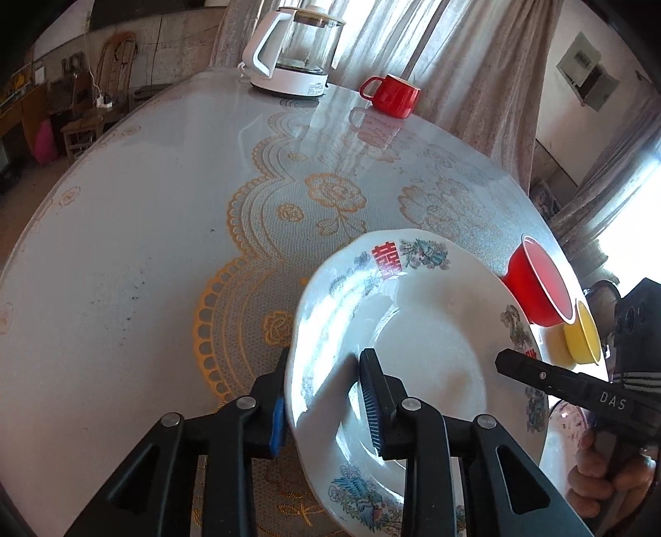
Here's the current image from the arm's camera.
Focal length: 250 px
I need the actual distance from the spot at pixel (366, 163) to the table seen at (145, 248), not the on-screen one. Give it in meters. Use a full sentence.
The distance from the spot at pixel (366, 163) to the table seen at (145, 248) is 0.240 m.
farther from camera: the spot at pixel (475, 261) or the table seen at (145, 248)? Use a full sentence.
From the camera's viewpoint, the farther of the spot at pixel (475, 261) and the table seen at (145, 248) is the spot at pixel (475, 261).
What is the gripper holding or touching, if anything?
It has the edge of a white, flower-patterned plate between its black jaws.
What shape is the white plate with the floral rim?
Round
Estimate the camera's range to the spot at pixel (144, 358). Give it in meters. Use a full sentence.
The distance between the lens and the spot at pixel (144, 358) is 0.101 m.
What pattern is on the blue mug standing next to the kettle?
The mug next to the kettle is red, not blue.
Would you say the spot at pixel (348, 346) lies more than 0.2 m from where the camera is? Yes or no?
no
